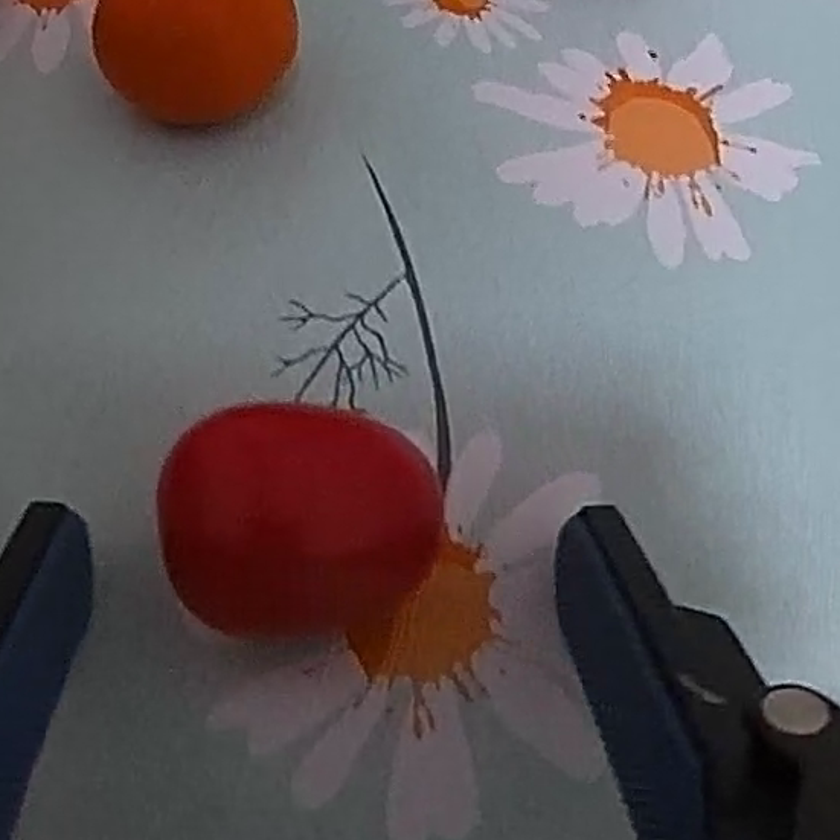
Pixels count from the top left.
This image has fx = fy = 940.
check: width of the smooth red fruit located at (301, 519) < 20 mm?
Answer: No
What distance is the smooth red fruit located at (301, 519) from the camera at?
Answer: 103 mm
